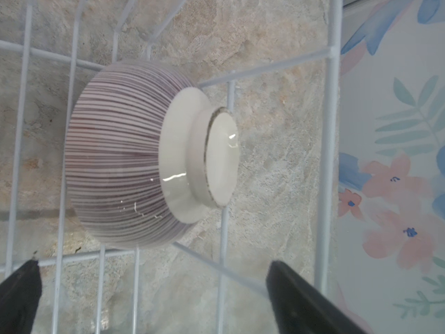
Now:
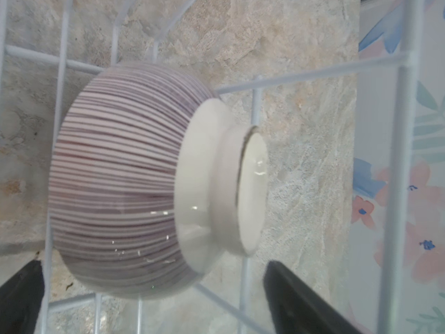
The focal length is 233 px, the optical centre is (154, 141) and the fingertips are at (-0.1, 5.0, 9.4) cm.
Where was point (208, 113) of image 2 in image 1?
[187, 97]
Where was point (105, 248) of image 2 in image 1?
[107, 195]
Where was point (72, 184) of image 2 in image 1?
[82, 149]
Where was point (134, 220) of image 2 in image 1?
[129, 173]
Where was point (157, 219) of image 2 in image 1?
[146, 172]
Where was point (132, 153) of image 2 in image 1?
[127, 124]
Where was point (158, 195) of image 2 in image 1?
[147, 154]
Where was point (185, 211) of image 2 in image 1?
[167, 168]
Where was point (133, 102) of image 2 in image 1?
[128, 88]
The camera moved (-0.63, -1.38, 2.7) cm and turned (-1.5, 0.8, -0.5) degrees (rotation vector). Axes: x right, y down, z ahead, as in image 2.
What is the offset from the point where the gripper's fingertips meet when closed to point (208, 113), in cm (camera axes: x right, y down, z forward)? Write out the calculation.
In image 1: (187, 97)
Lens distortion: small
With the camera's turn undone = (187, 97) rotated by (1.5, -0.8, 0.5) degrees = (184, 91)
Shift in x = 184 - 208 = -24 px
Pixels from centre = 184 - 154 = 30 px
Depth = (focal length × move right - pixels from centre × move ahead) / shift = (233 × (-0.63) - 30 × 2.7) / (-24) = (-146.79 - 81) / (-24) = -227.79 / (-24) = 9.5 cm
Right of the camera = (x - centre x) × depth / focal length = (208 - 154) × 9.5 / 233 = 2.2 cm
Down from the camera = (y - centre y) × depth / focal length = (113 - 141) × 9.5 / 233 = -1.1 cm
From the fingertips = (right, down, depth) - fingertips = (2.2, -1.1, 9.5) - (-0.1, 5.0, 9.4) = (2.3, -6.1, 0.1) cm
Would closing now pinch that exact spot? no
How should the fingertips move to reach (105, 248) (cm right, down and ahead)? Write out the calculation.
In image 1: (107, 195)
Lens distortion: small
With the camera's turn undone = (107, 195) rotated by (1.5, -0.8, 0.5) degrees = (103, 188)
Shift in y = 188 - 248 = -60 px
Pixels from centre = 188 - 141 = 47 px
Depth = (focal length × move down - pixels from centre × move ahead) / shift = (233 × (-1.38) - 47 × 2.7) / (-60) = (-321.54 - 126.9) / (-60) = -448.44 / (-60) = 7.5 cm
Right of the camera ≈ -1.6 cm
Down from the camera ≈ 3.2 cm
From the fingertips = (right, down, depth) - fingertips = (-1.6, 3.2, 7.5) - (-0.1, 5.0, 9.4) = (-1.5, -1.8, -1.9) cm
Would closing now pinch that exact spot? no
